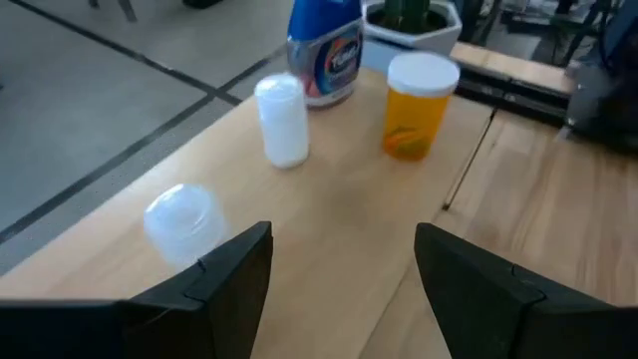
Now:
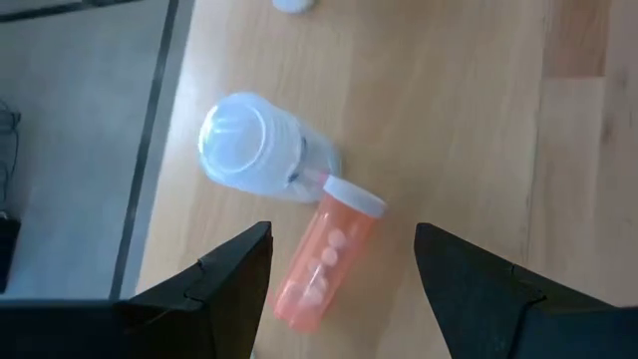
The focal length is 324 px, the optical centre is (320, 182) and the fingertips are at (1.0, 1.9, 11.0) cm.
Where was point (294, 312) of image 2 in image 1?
out of view
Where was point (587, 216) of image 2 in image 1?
out of view
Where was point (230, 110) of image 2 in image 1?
[189, 194]
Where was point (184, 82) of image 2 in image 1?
[170, 162]
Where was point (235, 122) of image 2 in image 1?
[187, 203]
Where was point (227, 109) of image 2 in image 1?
[188, 192]
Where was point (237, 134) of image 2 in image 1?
[183, 210]
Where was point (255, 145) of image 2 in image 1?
[190, 222]
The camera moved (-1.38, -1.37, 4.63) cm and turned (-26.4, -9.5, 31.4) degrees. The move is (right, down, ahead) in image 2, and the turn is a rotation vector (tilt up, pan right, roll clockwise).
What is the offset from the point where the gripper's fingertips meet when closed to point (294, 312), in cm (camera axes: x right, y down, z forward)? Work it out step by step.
Same point in image 1: out of view, so can't triangulate
Depth by eye ~ 13.6 cm
Right of the camera = (x - centre x) * depth / focal length = (294 - 320) * 13.6 / 324 = -1.1 cm
Down from the camera = (y - centre y) * depth / focal length = (312 - 182) * 13.6 / 324 = 5.5 cm
Offset = (right, down, depth) - fingertips = (-1.1, 5.5, 13.6) - (1.0, 1.9, 11.0) = (-2.1, 3.6, 2.6) cm
Between the fingers? no
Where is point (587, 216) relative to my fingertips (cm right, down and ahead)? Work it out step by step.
Same point in image 1: out of view, so can't triangulate
Depth by eye ~ 23.1 cm
Right of the camera ~ 19.3 cm
Down from the camera ~ 2.5 cm
Offset = (right, down, depth) - fingertips = (19.3, 2.5, 23.1) - (1.0, 1.9, 11.0) = (18.3, 0.6, 12.1) cm
Between the fingers? no
